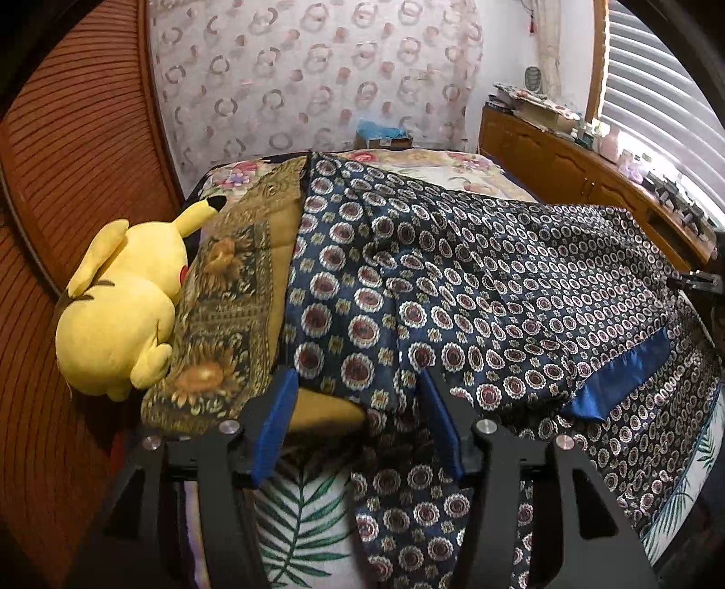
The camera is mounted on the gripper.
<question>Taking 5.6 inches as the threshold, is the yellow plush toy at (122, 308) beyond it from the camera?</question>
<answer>yes</answer>
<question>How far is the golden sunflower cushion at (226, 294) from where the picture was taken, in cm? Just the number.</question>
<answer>17.5</answer>
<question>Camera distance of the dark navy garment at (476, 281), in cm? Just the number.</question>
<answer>19.7</answer>
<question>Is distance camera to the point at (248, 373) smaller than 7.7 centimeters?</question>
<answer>no</answer>
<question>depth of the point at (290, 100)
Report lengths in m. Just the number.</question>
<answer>1.413</answer>
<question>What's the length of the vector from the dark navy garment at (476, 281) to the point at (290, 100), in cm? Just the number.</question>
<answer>183.6</answer>
